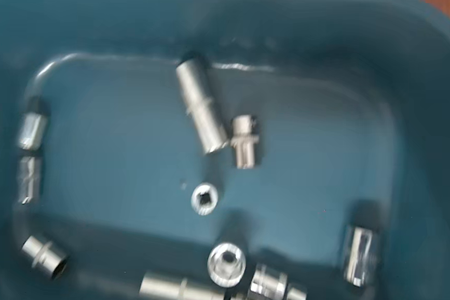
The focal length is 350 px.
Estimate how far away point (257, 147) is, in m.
0.196
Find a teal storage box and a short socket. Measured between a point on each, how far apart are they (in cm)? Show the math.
Teal storage box: pixel (363, 81), depth ≈ 18.2 cm
Short socket: pixel (49, 257), depth ≈ 21.6 cm
Difference in the image plane ≈ 20.2 cm
Depth difference = 21.6 − 18.2 = 3.4 cm
Distance = √(difference in the image plane² + depth difference²) = √(20.2² + 3.4²) = 20.5 cm
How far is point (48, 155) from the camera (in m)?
0.224
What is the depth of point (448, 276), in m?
0.132
